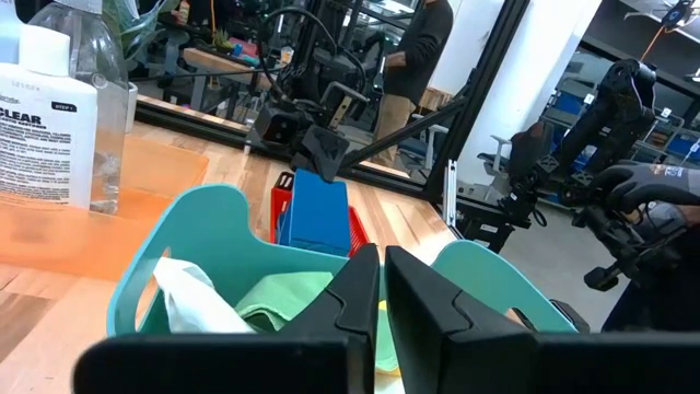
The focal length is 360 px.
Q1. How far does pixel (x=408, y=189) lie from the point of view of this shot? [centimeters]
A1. The depth is 81.3 centimeters.

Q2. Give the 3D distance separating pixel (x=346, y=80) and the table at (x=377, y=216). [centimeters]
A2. It's about 25.2 centimeters.

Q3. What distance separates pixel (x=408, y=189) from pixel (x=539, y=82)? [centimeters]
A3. Roughly 355.8 centimeters in a straight line.

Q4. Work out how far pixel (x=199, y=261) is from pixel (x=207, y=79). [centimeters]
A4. Roughly 202.5 centimeters in a straight line.

